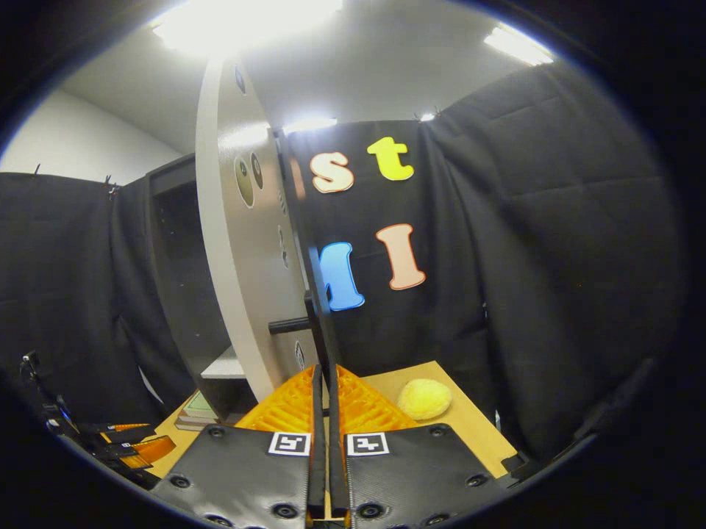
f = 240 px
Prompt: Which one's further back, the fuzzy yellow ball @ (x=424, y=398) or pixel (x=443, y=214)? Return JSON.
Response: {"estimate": "pixel (x=443, y=214)"}

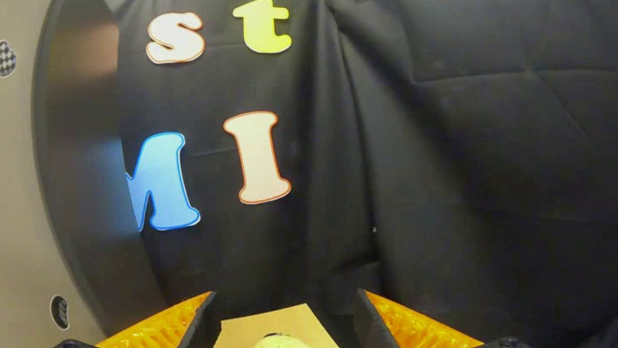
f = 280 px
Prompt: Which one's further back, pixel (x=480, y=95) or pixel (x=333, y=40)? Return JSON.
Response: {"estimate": "pixel (x=333, y=40)"}

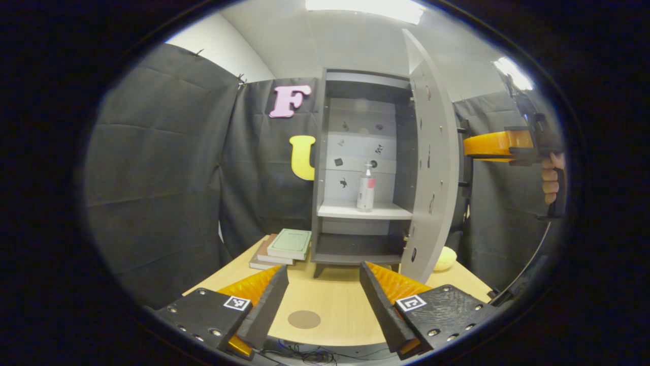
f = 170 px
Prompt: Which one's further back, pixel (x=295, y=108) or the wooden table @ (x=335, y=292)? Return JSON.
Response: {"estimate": "pixel (x=295, y=108)"}

